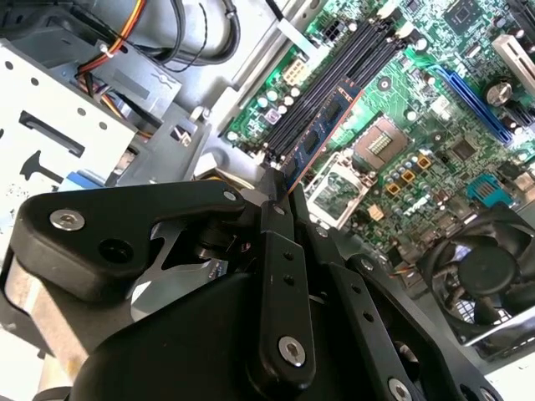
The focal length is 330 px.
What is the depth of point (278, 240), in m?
0.095
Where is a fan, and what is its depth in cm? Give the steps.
Position in the image: (481, 266)
Opposite edges: (463, 229), (516, 314)
Size in pixels = √((516 − 463)² + (314 − 229)²) = 100 px
Real size ≈ 8.4 cm
Distance = focal length × real size ÷ size in pixels = 330 × 8.4 ÷ 100 = 27.7 cm
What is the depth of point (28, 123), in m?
0.146
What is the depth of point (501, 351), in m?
0.240
